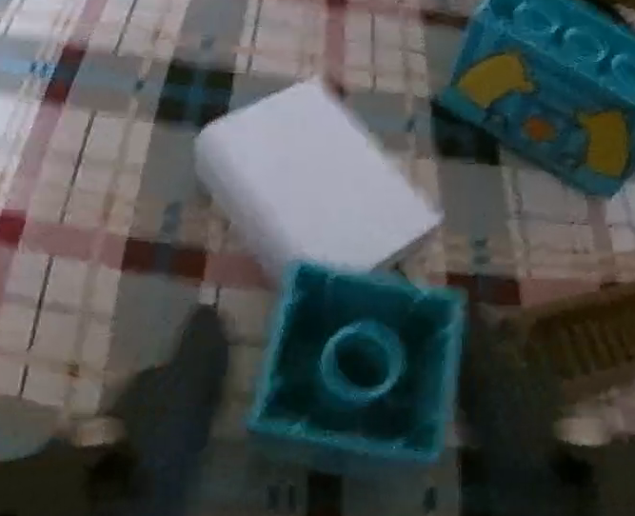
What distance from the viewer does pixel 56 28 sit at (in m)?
0.165

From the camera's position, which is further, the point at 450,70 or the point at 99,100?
the point at 450,70

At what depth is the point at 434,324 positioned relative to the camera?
10.5 cm

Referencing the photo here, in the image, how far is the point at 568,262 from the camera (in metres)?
0.158

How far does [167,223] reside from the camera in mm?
146

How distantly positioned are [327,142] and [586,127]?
0.075 meters

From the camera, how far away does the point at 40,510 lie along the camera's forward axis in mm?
68

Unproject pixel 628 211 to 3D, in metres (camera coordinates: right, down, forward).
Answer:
(0.101, -0.012, 0.170)

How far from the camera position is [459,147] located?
172mm

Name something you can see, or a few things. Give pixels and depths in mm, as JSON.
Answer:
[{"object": "teal brick", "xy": [358, 365], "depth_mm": 105}]

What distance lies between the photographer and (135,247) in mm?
141

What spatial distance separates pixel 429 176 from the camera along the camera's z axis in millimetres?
166

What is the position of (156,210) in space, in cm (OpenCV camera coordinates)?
(-4.2, -1.2, 14.7)

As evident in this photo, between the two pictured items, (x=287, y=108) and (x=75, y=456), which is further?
(x=287, y=108)

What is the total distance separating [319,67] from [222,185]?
0.213 feet

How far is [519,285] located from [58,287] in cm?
11.9

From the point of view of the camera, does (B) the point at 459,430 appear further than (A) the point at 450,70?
No

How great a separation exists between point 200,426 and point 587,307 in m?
0.097
